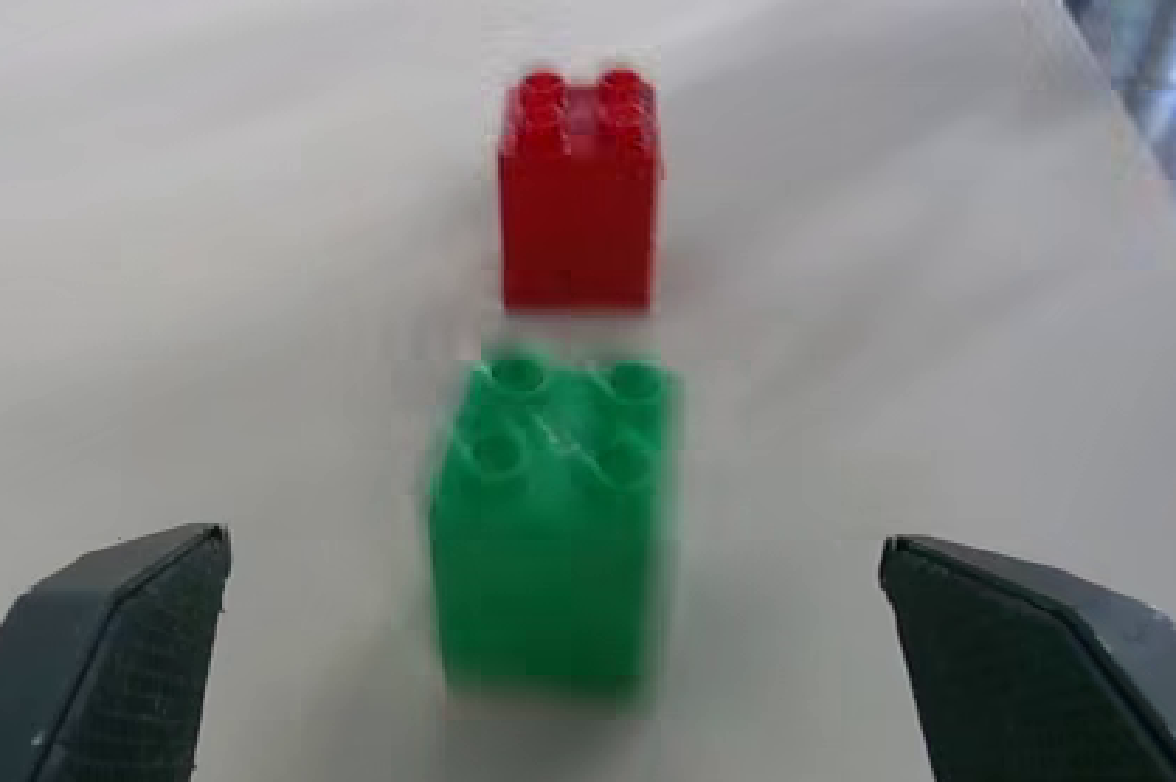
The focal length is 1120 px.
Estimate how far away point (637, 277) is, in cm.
23.7
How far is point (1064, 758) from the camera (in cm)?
7.4
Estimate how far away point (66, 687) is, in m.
0.068
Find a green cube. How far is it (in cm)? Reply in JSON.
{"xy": [552, 527], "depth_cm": 14.4}
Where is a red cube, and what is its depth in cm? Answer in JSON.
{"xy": [580, 189], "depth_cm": 22.6}
